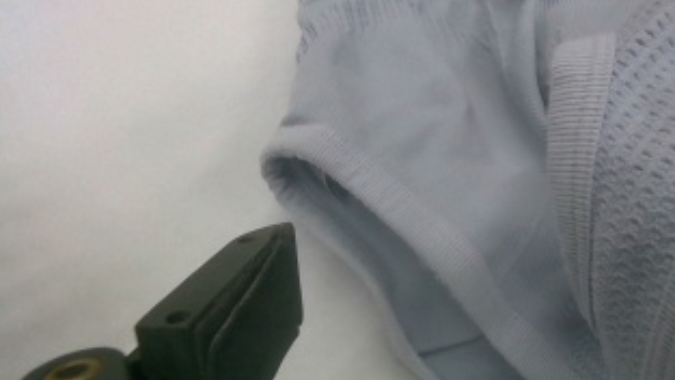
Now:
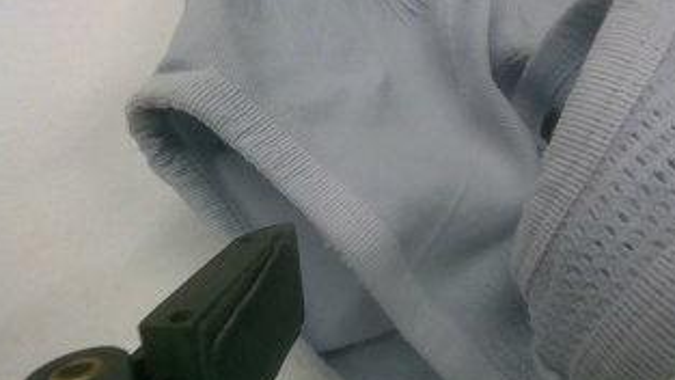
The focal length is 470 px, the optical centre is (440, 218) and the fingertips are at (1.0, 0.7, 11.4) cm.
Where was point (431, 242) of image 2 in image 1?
[515, 260]
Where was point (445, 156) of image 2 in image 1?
[522, 179]
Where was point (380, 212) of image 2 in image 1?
[468, 236]
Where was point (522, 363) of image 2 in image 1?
[604, 372]
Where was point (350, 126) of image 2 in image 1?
[439, 157]
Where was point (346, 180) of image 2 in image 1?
[437, 208]
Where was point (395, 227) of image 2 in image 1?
[482, 248]
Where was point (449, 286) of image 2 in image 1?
[534, 300]
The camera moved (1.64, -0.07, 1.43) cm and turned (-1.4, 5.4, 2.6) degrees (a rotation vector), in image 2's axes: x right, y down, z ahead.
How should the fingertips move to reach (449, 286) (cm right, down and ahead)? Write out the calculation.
In image 1: (534, 300)
Lens distortion: small
With the camera's turn undone = (534, 300) rotated by (1.4, -5.4, -2.6) degrees = (492, 284)
Shift in x = 492 - 449 = 43 px
Pixels from centre = 492 - 440 = 52 px
Depth = (focal length * move right - pixels from centre * move ahead) / shift = (470 * 1.64 - 52 * 1.43) / 43 = (770.8 - 74.36) / 43 = 696.44 / 43 = 16.2 cm
Right of the camera = (x - centre x) * depth / focal length = (449 - 440) * 16.2 / 470 = 0.3 cm
Down from the camera = (y - centre y) * depth / focal length = (286 - 218) * 16.2 / 470 = 2.3 cm
From the fingertips = (right, down, depth) - fingertips = (0.3, 2.3, 16.2) - (1.0, 0.7, 11.4) = (-0.7, 1.6, 4.8) cm
If I closed now, would that point be between the fingertips? no
